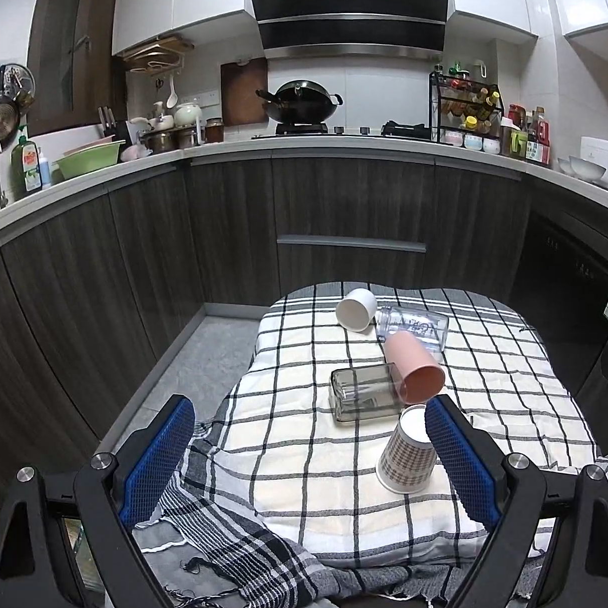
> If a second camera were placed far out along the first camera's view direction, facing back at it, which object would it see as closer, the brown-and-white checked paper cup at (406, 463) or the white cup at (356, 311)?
the white cup
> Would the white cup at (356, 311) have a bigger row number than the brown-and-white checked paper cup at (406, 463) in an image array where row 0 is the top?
no
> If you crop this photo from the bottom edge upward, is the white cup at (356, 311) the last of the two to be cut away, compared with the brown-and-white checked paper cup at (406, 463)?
yes
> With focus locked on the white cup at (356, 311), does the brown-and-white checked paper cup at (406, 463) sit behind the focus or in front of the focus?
in front of the focus
